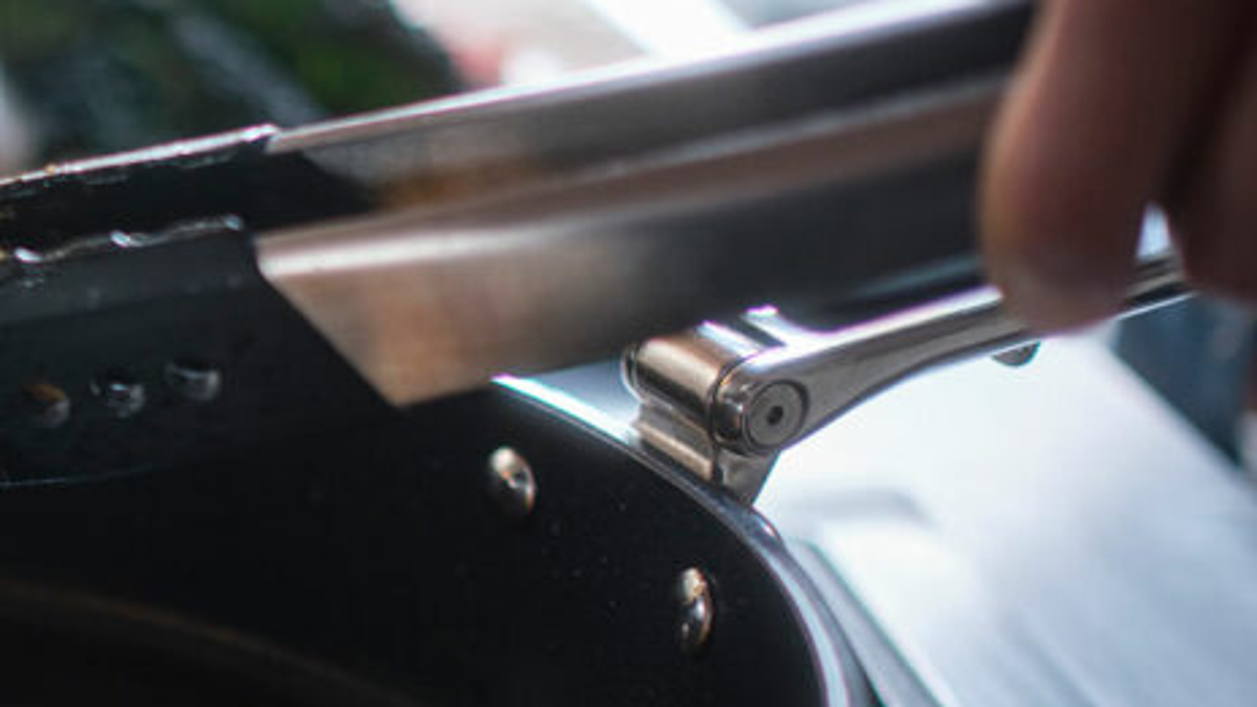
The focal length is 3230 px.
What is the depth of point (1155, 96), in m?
0.36
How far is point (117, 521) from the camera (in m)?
0.59
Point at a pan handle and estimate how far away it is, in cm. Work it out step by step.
Position in the image: (819, 372)
Opposite edges: (635, 426), (1182, 274)
Size in pixels = √((1182 - 635)² + (426 - 274)²) = 568 px
Real size ≈ 8.2 cm
Depth = focal length · real size / size in pixels = 3230 · 8.2 / 568 = 46.6 cm
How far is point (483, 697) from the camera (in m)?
0.55
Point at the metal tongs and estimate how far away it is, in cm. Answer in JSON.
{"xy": [440, 266], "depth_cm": 41.7}
